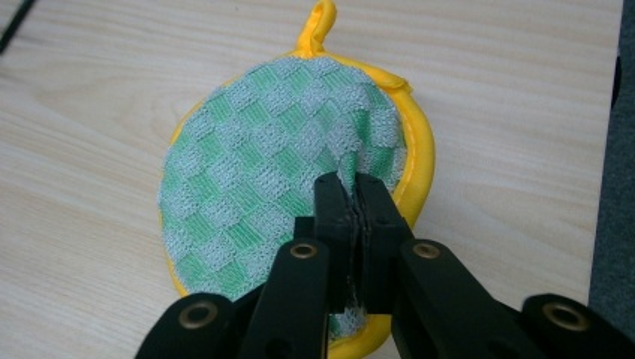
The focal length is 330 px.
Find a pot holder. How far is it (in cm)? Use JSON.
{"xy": [316, 115], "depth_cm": 11.8}
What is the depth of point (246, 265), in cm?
10.5
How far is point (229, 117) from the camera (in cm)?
13.1
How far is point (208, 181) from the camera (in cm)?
12.2
